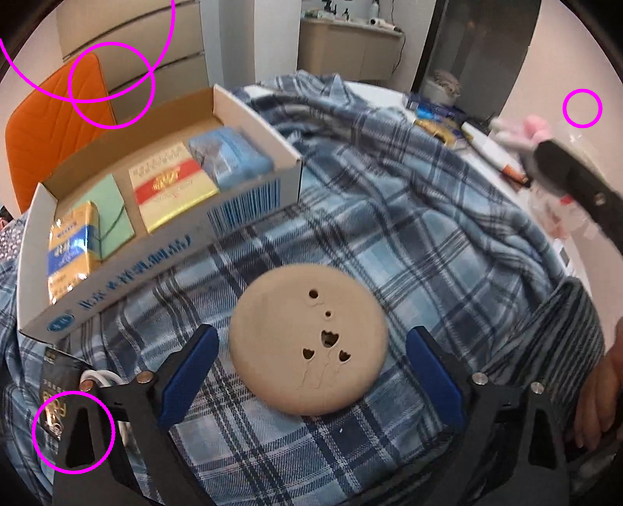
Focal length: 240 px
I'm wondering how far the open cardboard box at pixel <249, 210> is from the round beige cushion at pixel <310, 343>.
88 mm
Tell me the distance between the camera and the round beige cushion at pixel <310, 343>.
109 mm
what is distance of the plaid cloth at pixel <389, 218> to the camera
154 mm
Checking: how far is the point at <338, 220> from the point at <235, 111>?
145 mm
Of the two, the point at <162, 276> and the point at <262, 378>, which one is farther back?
the point at <162, 276>
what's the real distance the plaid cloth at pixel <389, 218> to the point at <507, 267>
114 mm
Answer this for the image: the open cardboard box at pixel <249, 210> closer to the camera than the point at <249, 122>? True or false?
true
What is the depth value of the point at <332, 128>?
206 mm
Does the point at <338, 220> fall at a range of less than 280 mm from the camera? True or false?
true
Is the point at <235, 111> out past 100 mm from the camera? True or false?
true
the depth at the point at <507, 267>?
147 mm
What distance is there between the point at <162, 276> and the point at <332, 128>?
194 mm
